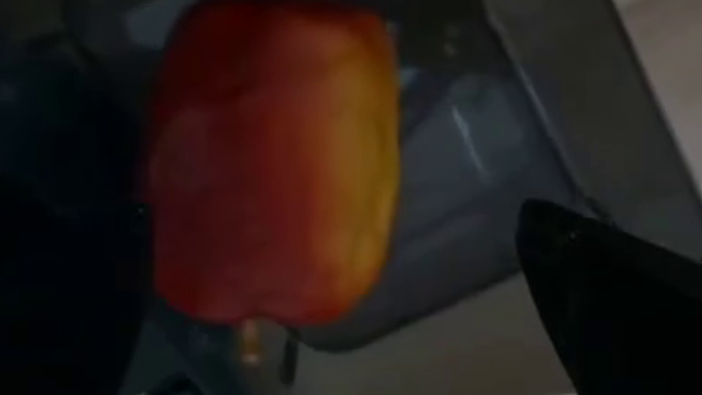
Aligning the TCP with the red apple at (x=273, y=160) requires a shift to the left.
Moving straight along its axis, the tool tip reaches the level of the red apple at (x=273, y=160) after 3 cm.
